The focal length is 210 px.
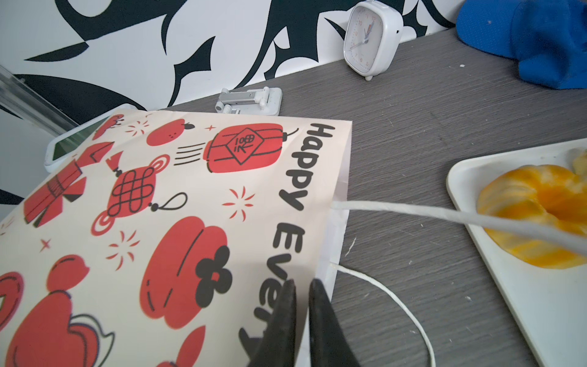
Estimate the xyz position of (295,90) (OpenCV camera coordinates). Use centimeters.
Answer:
(-0.9, -14.8, 38.3)

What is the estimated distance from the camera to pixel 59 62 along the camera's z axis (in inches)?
13.73

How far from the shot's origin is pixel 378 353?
182 millimetres

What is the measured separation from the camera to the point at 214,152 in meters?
0.17

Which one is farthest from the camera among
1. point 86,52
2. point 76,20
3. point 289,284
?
point 86,52

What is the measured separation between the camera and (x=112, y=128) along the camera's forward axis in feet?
0.72

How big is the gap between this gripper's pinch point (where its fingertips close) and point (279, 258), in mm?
19

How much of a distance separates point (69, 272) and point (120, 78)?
1.266 feet

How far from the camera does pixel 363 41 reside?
1.128 feet

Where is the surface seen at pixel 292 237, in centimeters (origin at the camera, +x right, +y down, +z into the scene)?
(-0.4, 3.1, 11.1)

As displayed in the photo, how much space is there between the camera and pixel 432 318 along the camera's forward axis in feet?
0.62

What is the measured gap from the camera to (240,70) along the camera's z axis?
422 mm

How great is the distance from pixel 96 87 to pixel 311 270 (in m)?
0.53

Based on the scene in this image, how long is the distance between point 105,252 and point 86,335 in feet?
0.15

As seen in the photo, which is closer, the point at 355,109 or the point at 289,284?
the point at 289,284

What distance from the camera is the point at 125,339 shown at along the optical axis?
0.11 metres

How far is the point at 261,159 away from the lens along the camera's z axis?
0.512ft

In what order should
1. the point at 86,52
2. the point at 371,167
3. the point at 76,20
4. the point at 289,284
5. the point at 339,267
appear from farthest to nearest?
1. the point at 86,52
2. the point at 76,20
3. the point at 371,167
4. the point at 339,267
5. the point at 289,284

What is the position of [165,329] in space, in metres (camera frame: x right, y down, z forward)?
(-0.069, 0.074, 0.105)

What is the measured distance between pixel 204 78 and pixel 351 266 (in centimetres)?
42.3

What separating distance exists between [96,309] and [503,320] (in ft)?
1.01

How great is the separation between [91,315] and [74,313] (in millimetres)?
13

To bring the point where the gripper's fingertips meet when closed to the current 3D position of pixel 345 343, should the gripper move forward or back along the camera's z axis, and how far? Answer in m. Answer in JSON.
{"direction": "back", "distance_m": 0.033}

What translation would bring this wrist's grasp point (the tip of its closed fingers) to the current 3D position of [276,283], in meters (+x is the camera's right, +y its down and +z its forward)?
(-0.011, -0.002, 0.005)

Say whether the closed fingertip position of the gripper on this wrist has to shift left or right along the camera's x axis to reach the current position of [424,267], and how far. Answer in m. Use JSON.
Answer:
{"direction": "right", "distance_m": 0.128}

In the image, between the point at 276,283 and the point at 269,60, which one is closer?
the point at 276,283
